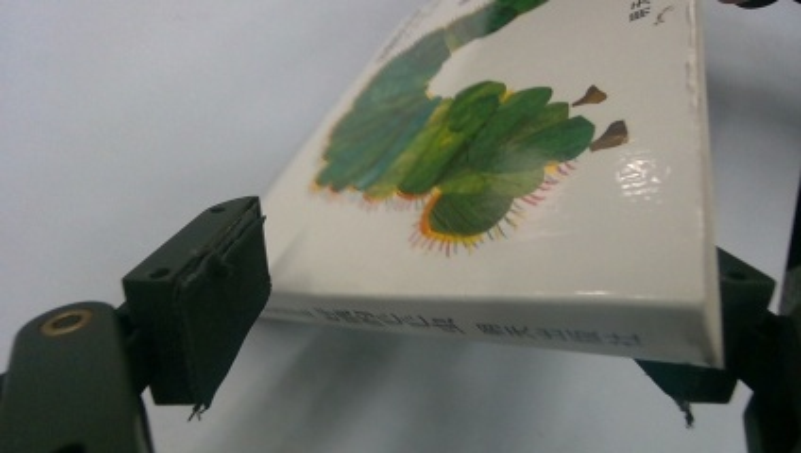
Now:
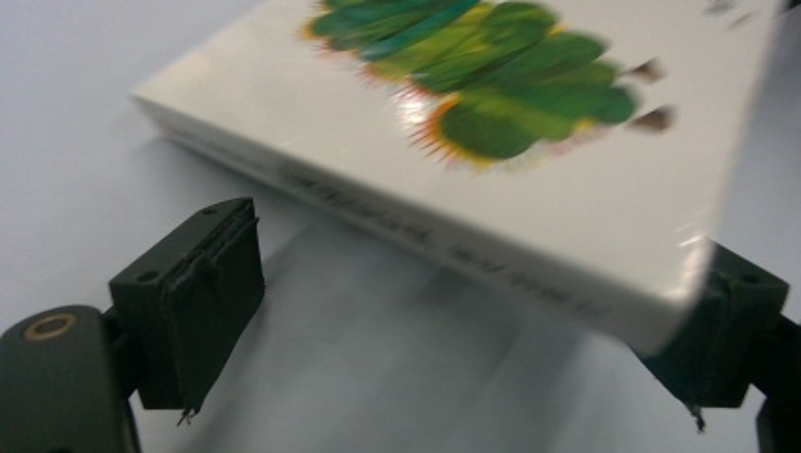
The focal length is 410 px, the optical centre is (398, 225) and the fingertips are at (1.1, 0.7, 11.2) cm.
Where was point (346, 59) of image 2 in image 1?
[348, 195]
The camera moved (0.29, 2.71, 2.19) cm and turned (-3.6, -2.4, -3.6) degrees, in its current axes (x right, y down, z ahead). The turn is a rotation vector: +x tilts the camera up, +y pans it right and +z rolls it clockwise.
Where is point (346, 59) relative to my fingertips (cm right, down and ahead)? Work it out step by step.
Match in image 1: (348, 195)
Lens distortion: small
Without the rotation = (348, 195) rotated by (3.6, 2.4, 3.6) degrees = (368, 167)
Shift in y = 167 - 59 = 108 px
Pixels from centre = 167 - 225 = -58 px
Depth = (focal length * move down - pixels from centre * move ahead) / shift = (410 * 2.71 - (-58) * 2.19) / 108 = (1111.1 - (-127.02)) / 108 = 1238.12 / 108 = 11.5 cm
Right of the camera = (x - centre x) * depth / focal length = (346 - 398) * 11.5 / 410 = -1.5 cm
Down from the camera = (y - centre y) * depth / focal length = (59 - 225) * 11.5 / 410 = -4.7 cm
Offset = (right, down, depth) - fingertips = (-1.5, -4.7, 11.5) - (1.1, 0.7, 11.2) = (-2.6, -5.4, 0.3) cm
Would the fingertips close on that exact spot? no
